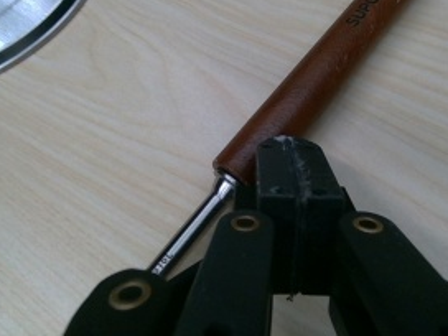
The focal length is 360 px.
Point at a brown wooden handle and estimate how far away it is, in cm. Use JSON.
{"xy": [292, 107], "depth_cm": 9.7}
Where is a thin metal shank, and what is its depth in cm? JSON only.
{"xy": [193, 228], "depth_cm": 11.4}
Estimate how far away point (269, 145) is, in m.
0.093
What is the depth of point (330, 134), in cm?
12.6
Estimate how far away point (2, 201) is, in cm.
12.5
